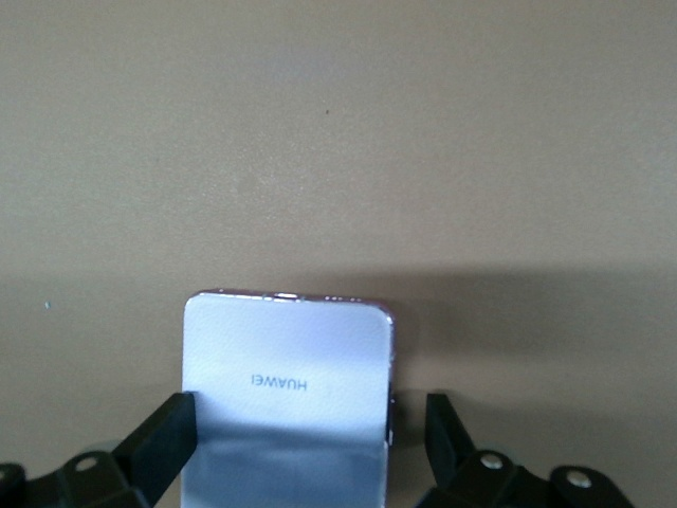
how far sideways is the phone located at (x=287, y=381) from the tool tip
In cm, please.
0.8 to the left

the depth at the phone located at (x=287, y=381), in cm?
14.2

